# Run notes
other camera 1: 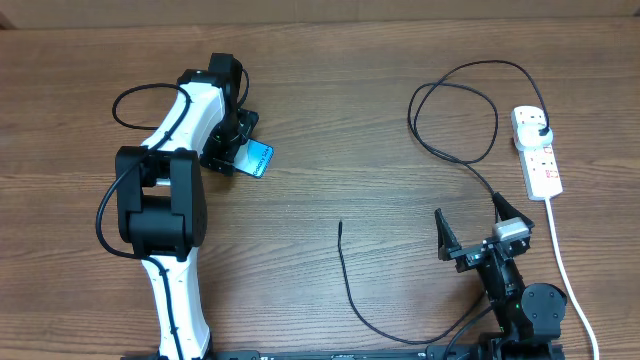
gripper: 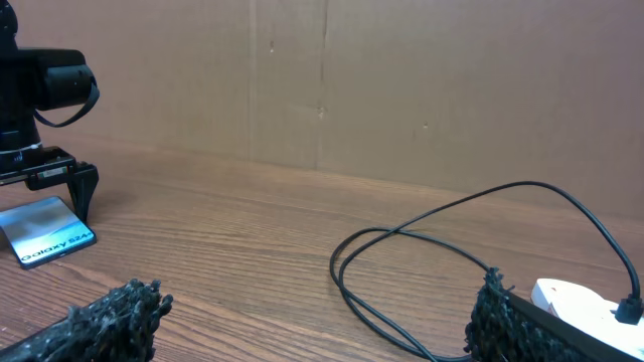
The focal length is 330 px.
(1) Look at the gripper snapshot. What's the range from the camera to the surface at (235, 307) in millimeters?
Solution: About 332 millimetres.
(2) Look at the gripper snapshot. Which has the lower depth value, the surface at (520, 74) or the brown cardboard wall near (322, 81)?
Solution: The surface at (520, 74).
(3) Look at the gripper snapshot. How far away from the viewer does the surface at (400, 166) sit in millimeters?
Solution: About 617 millimetres.
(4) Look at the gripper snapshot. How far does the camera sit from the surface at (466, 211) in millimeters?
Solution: About 535 millimetres.
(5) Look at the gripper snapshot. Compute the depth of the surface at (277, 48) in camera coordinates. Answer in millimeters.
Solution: About 598 millimetres.
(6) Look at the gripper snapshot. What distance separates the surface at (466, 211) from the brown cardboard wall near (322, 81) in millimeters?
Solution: About 337 millimetres.
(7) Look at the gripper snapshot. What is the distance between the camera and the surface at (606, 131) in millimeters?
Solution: About 507 millimetres.
